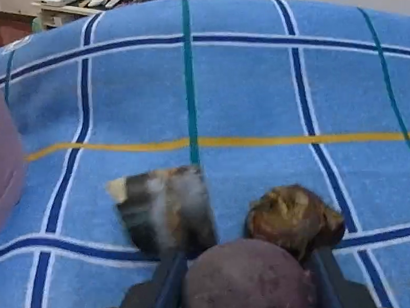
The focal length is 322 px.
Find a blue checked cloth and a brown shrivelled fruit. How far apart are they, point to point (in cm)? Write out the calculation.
Blue checked cloth: pixel (257, 100), depth ≈ 21.2 cm
Brown shrivelled fruit: pixel (293, 218), depth ≈ 13.5 cm
Difference in the image plane ≈ 7.0 cm
Depth difference = 21.2 - 13.5 = 7.7 cm
Total distance = √(difference in the image plane² + depth difference²) = √(7.0² + 7.7²) = 10.4 cm
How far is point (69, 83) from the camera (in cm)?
20.0
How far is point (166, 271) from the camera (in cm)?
9.8
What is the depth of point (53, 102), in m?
0.200
